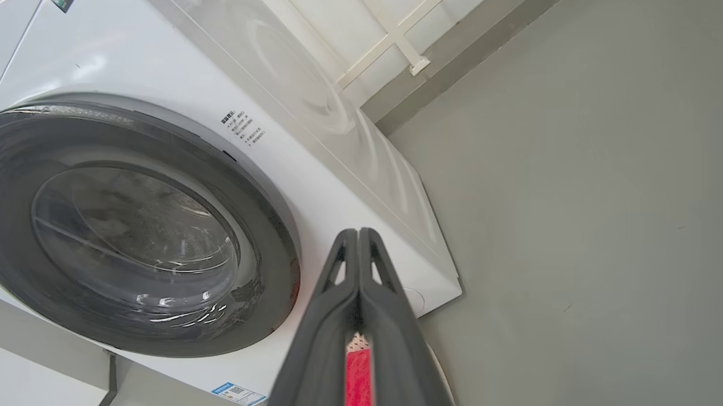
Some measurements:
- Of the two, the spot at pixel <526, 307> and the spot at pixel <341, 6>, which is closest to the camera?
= spot at pixel <526, 307>
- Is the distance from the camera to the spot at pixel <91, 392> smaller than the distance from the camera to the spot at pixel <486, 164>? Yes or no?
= no
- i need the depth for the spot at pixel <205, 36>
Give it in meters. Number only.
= 0.394
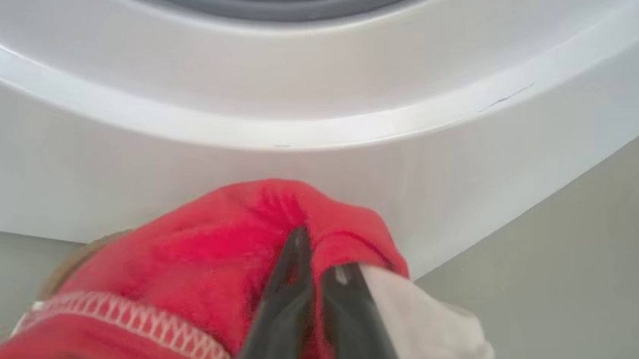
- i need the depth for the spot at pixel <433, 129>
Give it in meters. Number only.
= 0.232
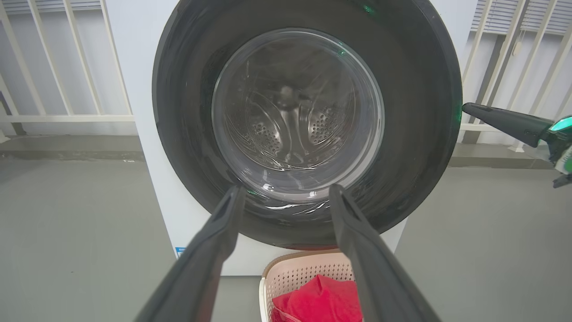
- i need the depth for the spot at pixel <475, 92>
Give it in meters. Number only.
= 1.265
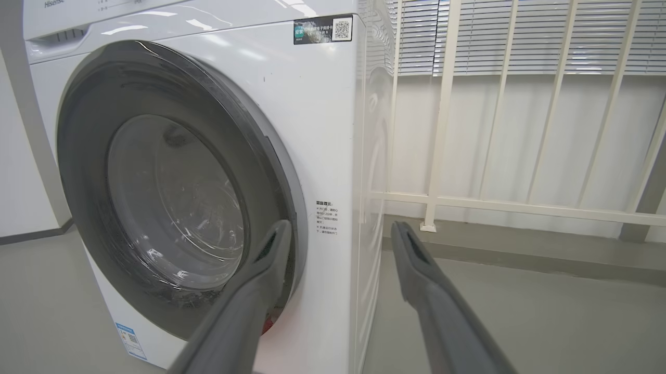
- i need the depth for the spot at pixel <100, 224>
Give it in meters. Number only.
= 0.469
